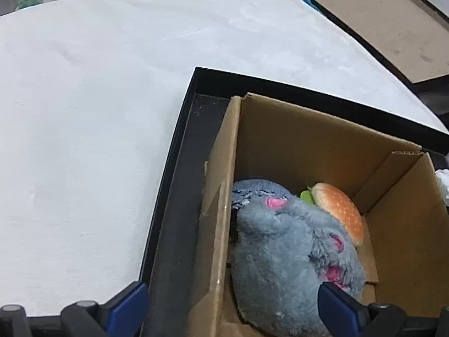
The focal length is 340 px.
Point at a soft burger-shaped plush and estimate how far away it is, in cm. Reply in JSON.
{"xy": [330, 199], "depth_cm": 24.2}
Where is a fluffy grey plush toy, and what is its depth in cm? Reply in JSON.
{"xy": [290, 247], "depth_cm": 18.0}
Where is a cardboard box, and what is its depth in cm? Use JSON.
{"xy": [290, 145], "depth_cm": 22.8}
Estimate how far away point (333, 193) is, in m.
0.25
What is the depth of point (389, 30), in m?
0.58
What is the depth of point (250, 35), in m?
0.44
